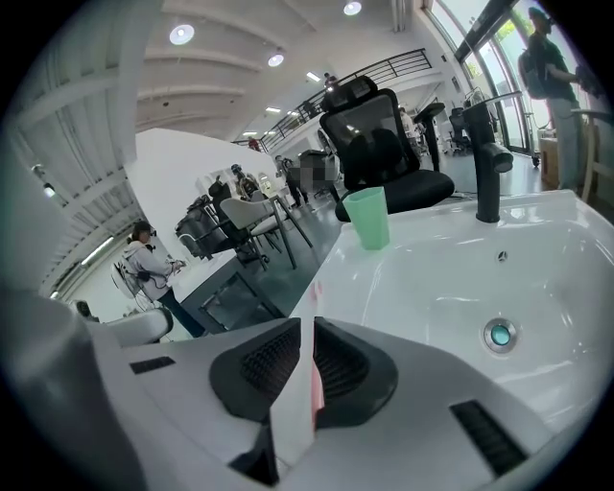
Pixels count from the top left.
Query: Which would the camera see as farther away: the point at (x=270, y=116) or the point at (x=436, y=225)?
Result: The point at (x=270, y=116).
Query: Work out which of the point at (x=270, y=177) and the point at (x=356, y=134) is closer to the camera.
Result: The point at (x=356, y=134).
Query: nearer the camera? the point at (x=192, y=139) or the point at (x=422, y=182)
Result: The point at (x=422, y=182).
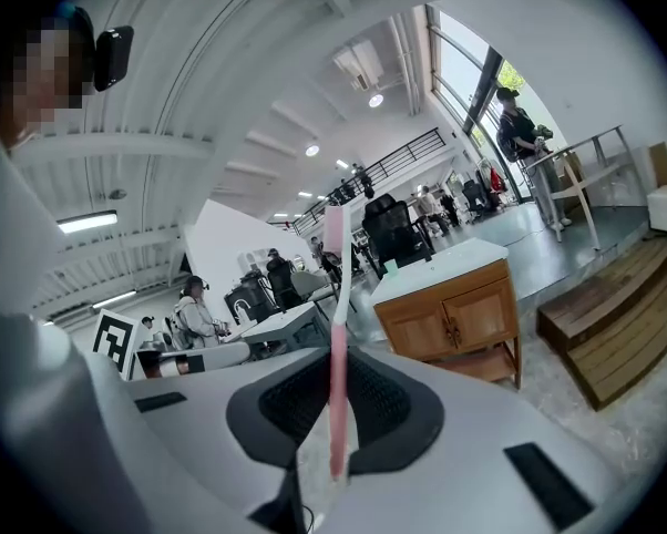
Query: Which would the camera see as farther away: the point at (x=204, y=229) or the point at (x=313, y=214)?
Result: The point at (x=313, y=214).
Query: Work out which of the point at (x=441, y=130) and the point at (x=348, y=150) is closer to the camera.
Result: The point at (x=441, y=130).
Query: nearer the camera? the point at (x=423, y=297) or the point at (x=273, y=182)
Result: The point at (x=423, y=297).
